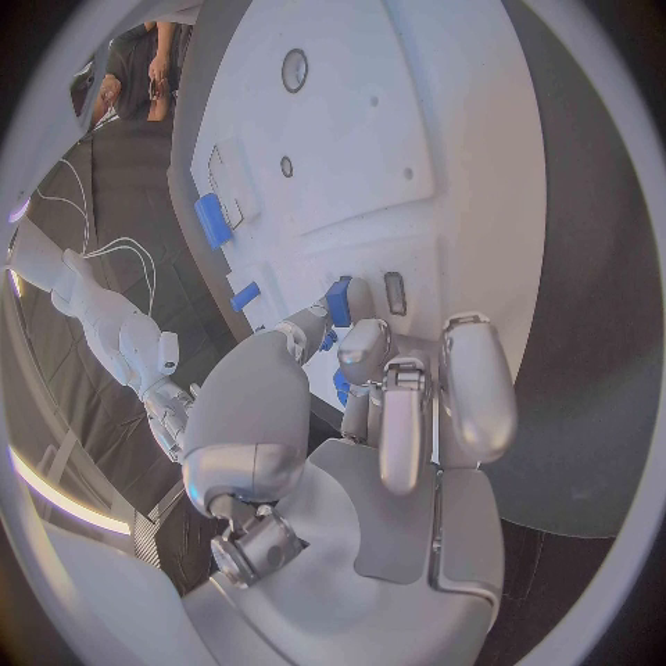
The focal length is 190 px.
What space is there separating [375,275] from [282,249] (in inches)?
4.06

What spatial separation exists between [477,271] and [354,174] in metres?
0.07

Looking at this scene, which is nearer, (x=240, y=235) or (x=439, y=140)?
(x=439, y=140)

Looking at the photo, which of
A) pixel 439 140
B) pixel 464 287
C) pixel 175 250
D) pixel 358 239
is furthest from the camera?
pixel 175 250

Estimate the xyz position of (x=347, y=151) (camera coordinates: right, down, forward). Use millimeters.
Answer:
(6, -75, 80)

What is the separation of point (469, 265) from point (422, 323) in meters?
0.04

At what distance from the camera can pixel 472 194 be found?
61mm

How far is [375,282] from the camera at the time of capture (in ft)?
0.38

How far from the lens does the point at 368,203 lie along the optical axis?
89 mm

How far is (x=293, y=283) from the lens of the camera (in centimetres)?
19.0

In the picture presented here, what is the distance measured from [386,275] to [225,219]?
212 millimetres

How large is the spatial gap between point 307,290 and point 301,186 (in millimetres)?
81

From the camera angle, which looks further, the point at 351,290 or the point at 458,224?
the point at 351,290

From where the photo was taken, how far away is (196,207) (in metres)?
0.19

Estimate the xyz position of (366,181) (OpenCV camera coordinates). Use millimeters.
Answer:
(16, -62, 83)

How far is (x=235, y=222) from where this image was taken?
0.536ft

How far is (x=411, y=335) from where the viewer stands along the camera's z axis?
0.12 metres

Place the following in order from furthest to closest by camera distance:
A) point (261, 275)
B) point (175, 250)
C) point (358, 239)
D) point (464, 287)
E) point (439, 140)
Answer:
point (175, 250) → point (261, 275) → point (358, 239) → point (464, 287) → point (439, 140)

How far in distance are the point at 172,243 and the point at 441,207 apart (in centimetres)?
113.3

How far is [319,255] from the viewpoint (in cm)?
13.9

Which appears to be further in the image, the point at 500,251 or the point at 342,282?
the point at 342,282

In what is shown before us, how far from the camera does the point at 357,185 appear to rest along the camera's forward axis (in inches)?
3.44

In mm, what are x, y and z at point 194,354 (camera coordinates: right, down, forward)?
(-830, 91, 928)
